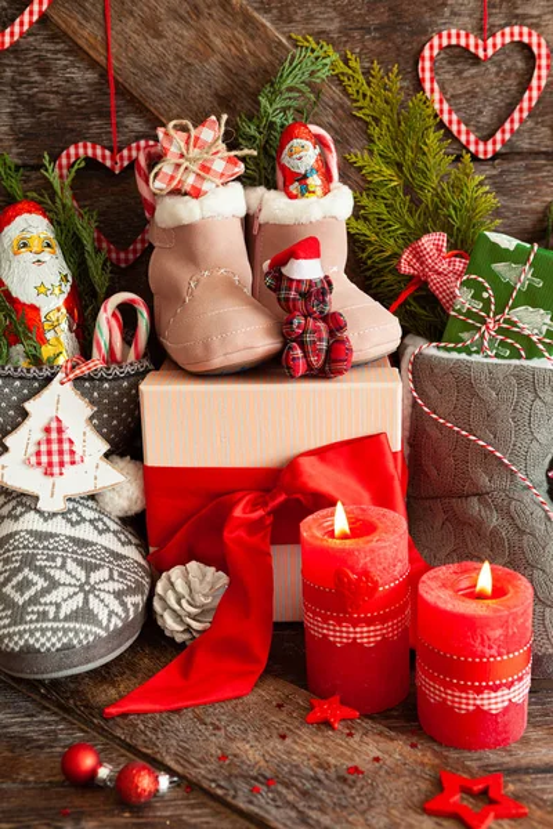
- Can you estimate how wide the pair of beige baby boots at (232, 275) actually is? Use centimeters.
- Around 16.5 cm
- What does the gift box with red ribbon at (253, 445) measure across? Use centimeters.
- Around 16.6 cm
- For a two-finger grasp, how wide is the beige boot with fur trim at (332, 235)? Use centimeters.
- Around 7.0 cm
